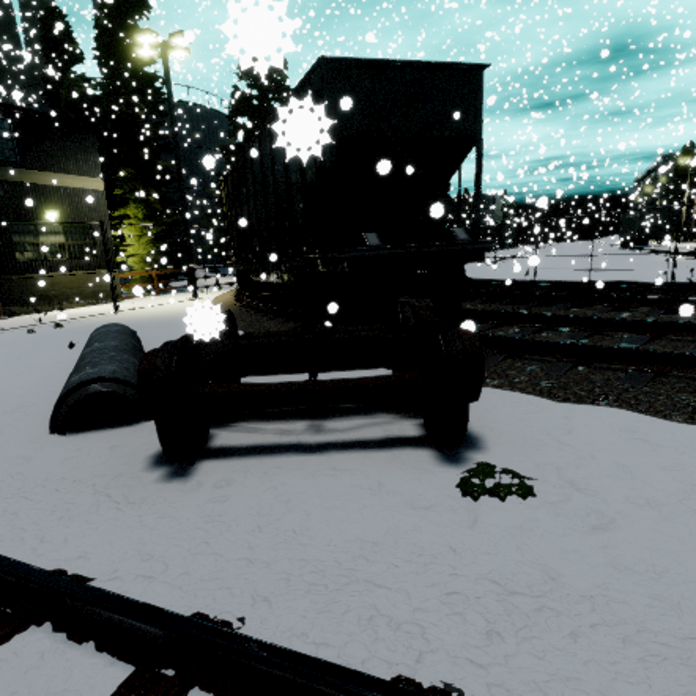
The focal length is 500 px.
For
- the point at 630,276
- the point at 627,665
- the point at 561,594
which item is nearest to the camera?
the point at 627,665

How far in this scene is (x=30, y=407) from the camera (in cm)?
577

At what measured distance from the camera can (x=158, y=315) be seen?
16107mm

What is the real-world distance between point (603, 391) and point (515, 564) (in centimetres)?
321

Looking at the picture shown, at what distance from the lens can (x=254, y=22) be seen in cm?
134

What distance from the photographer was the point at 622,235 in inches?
2382

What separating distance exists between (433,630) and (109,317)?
17.0m

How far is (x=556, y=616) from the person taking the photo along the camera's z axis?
2.00m

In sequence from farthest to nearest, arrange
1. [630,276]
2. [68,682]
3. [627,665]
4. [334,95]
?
[630,276] → [334,95] → [627,665] → [68,682]

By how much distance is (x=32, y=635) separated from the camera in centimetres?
183

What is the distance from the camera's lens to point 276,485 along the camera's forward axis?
340 cm

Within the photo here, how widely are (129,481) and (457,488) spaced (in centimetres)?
236

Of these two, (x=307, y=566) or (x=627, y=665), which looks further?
(x=307, y=566)

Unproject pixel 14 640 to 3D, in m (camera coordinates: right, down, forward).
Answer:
(-1.33, 1.16, 1.81)

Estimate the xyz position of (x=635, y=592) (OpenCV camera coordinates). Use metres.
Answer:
(1.26, 1.09, 2.23)

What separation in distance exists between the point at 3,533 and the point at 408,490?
2.43 metres

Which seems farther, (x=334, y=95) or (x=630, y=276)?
(x=630, y=276)

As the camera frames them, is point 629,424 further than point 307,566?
Yes

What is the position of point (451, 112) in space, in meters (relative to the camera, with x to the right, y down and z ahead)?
(1.72, -3.98, 9.26)

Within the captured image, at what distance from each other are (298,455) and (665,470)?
8.39ft

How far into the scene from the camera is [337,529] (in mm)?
2792

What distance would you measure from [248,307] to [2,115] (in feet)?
42.6

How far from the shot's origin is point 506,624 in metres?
1.95
